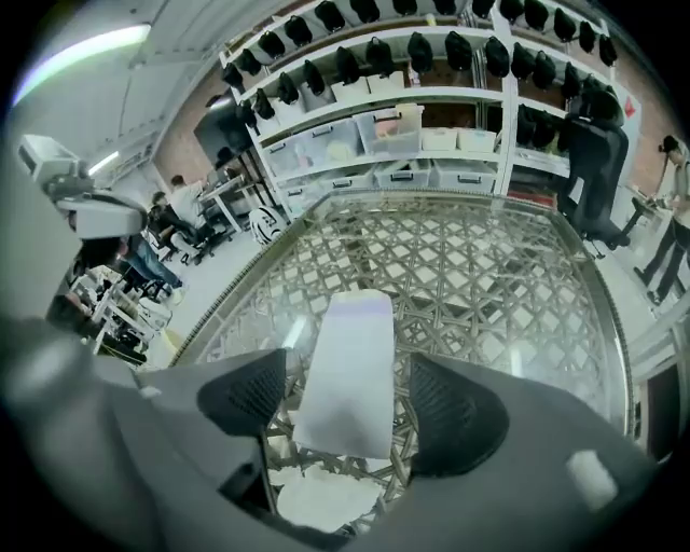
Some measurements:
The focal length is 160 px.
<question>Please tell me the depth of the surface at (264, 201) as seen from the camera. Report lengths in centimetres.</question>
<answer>213.7 cm.</answer>
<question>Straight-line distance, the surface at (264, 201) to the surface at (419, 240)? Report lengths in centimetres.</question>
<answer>255.0 cm.</answer>
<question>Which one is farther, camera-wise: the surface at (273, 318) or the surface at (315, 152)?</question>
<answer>The surface at (315, 152).</answer>
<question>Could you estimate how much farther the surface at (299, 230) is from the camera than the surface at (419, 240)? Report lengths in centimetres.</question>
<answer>11.0 cm.</answer>
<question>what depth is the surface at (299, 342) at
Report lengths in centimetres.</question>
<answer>18.1 cm.</answer>
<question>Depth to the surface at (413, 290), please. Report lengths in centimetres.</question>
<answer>19.6 cm.</answer>
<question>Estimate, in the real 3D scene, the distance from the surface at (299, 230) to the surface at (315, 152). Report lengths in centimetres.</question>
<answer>114.9 cm.</answer>
